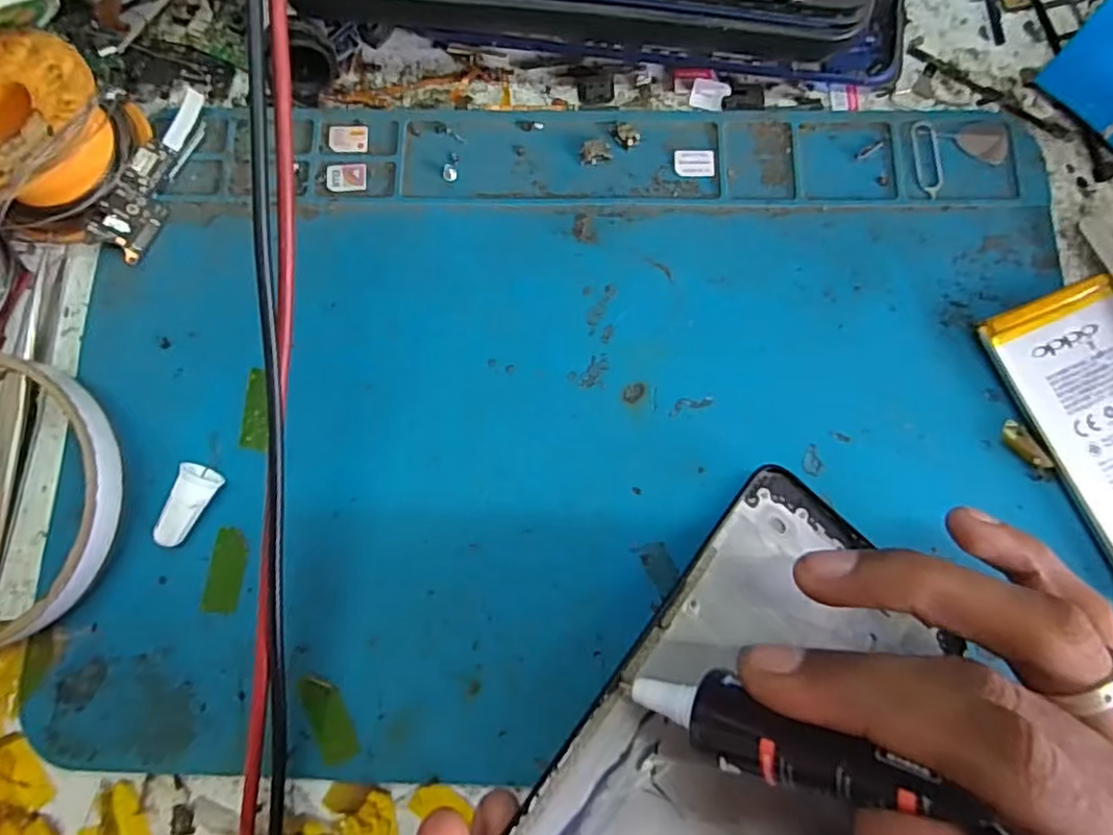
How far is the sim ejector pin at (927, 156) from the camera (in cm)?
20.6
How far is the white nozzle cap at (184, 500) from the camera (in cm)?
18.2
